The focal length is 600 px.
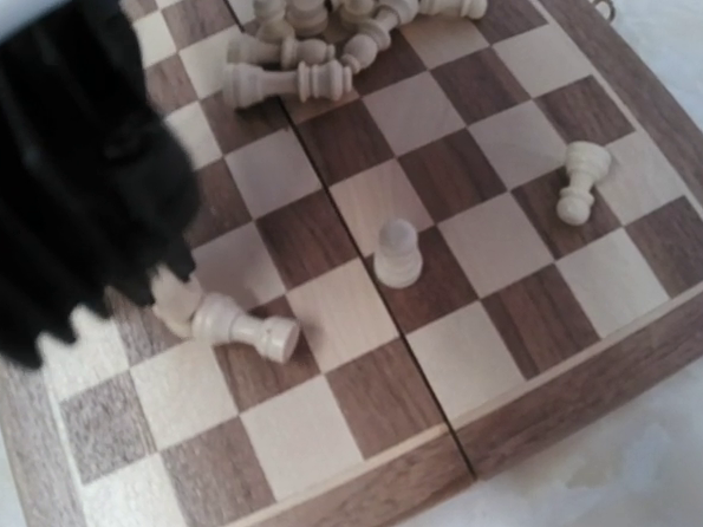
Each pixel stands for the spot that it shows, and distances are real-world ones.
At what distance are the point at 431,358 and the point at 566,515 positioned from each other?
7.5 cm

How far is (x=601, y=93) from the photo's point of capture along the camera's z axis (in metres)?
0.23

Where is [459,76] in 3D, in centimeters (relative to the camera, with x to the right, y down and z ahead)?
(4.3, -7.4, 23.2)

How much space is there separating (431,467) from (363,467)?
0.069 ft

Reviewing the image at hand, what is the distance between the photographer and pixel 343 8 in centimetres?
23.9

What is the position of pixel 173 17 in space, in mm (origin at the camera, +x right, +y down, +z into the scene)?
(-81, -112, 256)

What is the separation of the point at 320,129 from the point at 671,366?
15.1cm

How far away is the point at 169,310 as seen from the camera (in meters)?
0.18

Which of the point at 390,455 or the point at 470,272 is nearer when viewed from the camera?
the point at 390,455

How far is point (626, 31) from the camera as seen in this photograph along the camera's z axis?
0.27m

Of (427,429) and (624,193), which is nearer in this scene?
(427,429)

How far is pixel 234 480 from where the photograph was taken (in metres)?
0.18

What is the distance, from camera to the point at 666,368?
0.18m

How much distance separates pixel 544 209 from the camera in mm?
208

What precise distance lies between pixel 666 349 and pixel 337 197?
0.12 m

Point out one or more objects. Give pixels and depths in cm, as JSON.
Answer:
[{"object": "board", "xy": [353, 499], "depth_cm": 17.7}]

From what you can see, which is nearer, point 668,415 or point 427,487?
point 427,487

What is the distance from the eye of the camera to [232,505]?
179 mm
